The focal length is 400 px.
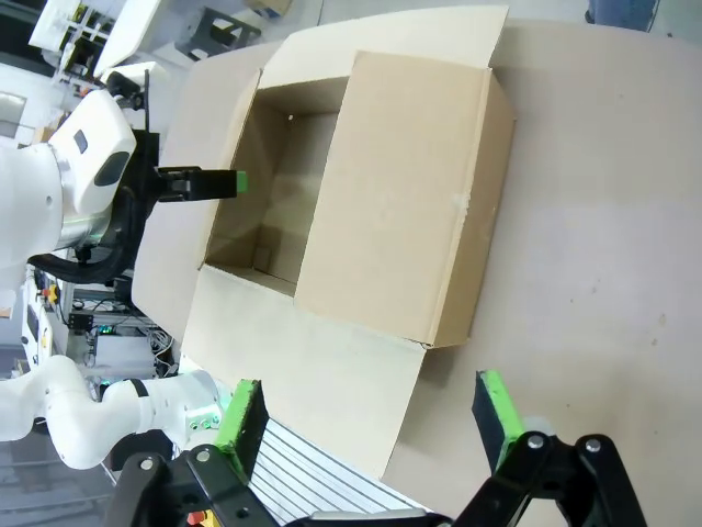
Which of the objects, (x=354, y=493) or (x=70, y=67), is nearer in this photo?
(x=354, y=493)

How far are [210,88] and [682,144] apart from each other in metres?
0.82

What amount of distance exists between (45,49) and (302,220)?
5.63 m

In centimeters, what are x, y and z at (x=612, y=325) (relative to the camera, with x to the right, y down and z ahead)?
(24.5, 5.1, 31.6)

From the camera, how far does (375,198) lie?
1.062ft

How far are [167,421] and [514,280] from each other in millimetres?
714

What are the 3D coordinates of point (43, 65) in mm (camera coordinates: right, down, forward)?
(-4035, -2688, 3567)

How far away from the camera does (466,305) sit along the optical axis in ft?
1.20

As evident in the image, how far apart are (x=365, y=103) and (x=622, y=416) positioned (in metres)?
0.38

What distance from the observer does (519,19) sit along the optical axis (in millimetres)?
388

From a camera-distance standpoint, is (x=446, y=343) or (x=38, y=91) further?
(x=38, y=91)

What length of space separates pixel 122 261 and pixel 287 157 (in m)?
0.33

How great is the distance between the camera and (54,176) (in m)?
0.22

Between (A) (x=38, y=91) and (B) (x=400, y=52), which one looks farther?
(A) (x=38, y=91)

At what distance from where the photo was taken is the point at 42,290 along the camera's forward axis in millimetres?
1710

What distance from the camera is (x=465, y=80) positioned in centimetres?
30.6

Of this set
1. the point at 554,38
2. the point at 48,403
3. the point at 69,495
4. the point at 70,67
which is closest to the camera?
the point at 554,38

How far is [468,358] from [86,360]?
226.0cm

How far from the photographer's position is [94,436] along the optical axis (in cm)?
54.9

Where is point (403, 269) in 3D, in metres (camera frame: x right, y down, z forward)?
(0.041, -0.001, 0.317)

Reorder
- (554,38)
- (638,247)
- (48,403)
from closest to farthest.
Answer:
(638,247) < (554,38) < (48,403)

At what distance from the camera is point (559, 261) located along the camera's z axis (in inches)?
13.86

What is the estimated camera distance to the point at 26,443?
2.48 metres
